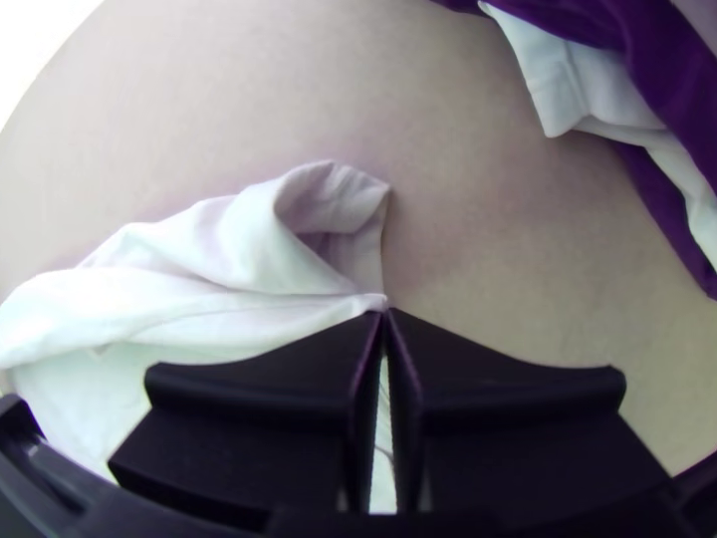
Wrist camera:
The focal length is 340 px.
Q1. Estimate depth: pixel <634, 91>. Give it in meters.
A1. 0.075

Q2. What's the distance to the cloth at <197, 249> from the camera position? Give it in meters.
A2. 0.128

Q3. Depth of pixel <614, 288> from the viewer? Give it in meters.
A3. 0.127

Q4. Between pixel <475, 176> and the cloth at <197, 249>, how far is it? Give it in meters.
A4. 0.119

Q5. Would you say pixel <493, 416> sits under 0.02 m away from the camera?
A5. no

Q6. Measure pixel <614, 288> to pixel <527, 34>, straight line. Give it in meters.
A6. 0.118

Q7. I wonder if pixel <475, 176> is further away from the camera than pixel <615, 20>.
A7. yes

